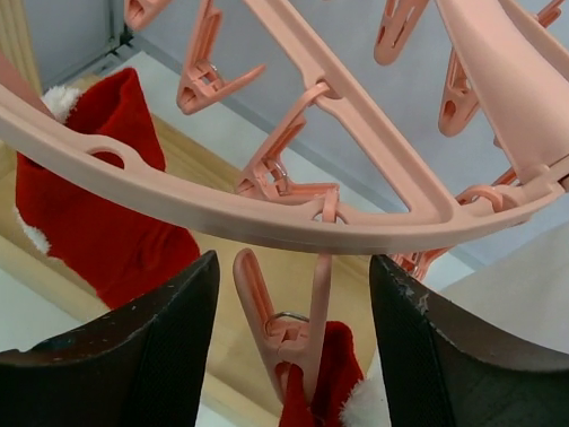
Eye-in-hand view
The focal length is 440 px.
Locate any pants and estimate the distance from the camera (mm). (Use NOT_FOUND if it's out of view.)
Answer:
NOT_FOUND
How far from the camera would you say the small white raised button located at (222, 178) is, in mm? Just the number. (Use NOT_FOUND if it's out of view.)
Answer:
NOT_FOUND
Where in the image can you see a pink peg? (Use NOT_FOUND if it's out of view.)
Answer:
(281, 336)
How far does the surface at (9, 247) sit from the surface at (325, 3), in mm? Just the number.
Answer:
430
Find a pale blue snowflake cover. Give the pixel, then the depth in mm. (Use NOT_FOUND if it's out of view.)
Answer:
NOT_FOUND
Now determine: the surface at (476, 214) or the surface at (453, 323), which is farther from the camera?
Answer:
surface at (476, 214)
